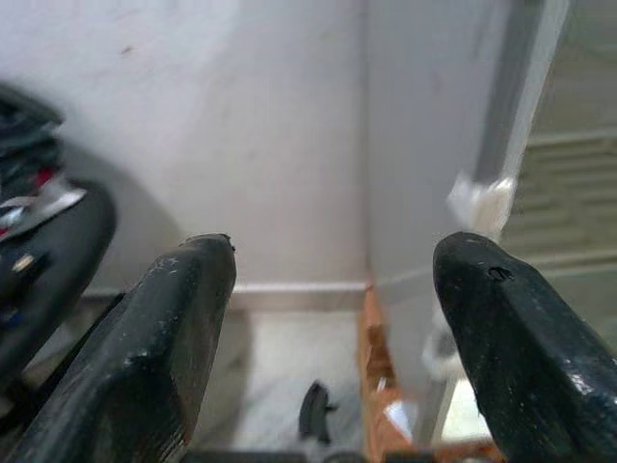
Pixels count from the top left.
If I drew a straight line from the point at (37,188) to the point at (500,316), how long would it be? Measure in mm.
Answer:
709
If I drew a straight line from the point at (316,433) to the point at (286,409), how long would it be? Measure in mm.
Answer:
81
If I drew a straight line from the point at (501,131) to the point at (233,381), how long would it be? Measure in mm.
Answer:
810
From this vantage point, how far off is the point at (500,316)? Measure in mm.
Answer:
69
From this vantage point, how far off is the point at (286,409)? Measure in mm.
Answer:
835
